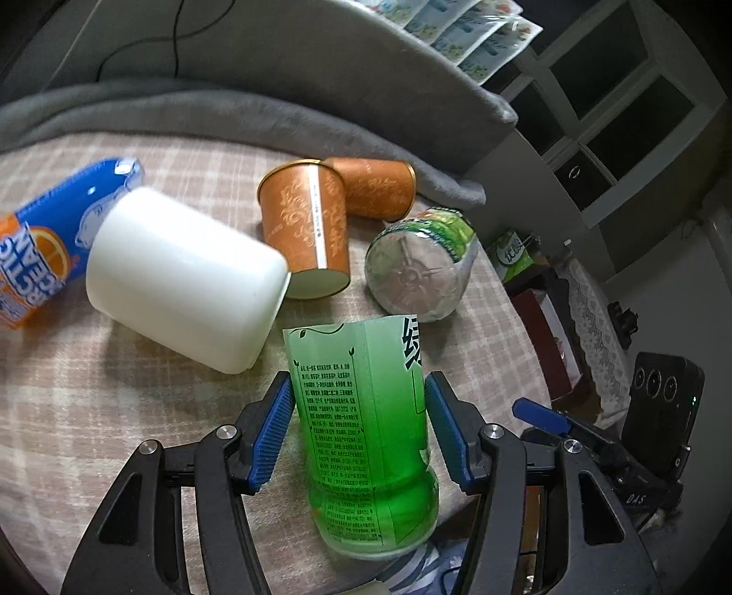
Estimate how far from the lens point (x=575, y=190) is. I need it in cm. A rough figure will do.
It's roughly 145 cm from the lens.

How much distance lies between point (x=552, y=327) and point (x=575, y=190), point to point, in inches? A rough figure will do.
Best guess: 57 in.

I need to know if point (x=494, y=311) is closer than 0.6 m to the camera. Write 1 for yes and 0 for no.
1

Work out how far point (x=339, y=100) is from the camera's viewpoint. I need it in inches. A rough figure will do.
It's 11 in away.

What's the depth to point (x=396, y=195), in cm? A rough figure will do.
Somewhere near 26 cm.

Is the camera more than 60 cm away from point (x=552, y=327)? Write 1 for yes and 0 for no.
1

